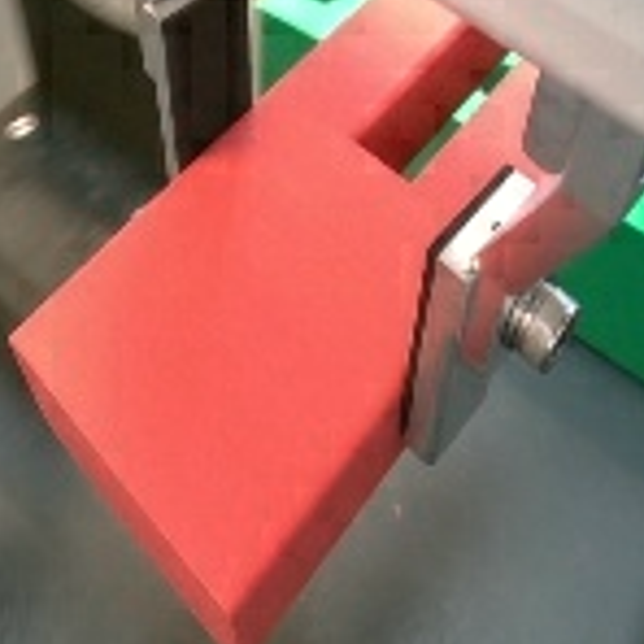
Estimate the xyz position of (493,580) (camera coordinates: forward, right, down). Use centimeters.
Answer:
(23.6, 6.0, 6.8)

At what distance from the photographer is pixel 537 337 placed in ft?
0.387

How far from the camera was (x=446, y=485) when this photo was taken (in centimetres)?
25.3

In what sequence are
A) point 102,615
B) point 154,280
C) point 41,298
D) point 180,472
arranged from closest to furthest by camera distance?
point 180,472, point 154,280, point 102,615, point 41,298

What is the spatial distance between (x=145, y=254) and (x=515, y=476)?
0.166 metres

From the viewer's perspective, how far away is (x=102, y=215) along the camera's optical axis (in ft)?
0.979

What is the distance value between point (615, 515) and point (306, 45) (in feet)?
0.630

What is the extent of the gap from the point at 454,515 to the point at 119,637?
12.2cm

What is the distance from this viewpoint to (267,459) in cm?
12.5

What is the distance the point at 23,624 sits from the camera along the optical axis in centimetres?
21.2

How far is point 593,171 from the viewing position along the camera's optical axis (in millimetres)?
104

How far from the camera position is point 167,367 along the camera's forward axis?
0.441ft

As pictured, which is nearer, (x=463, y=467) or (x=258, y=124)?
(x=258, y=124)

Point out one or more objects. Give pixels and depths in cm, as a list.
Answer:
- red block (254, 332): 13.9 cm

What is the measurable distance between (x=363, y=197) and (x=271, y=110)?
3.1 cm

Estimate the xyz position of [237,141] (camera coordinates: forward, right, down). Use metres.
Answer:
(0.165, -0.020, -0.032)

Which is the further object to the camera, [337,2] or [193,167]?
[337,2]

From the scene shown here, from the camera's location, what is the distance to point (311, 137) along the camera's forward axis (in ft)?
0.545
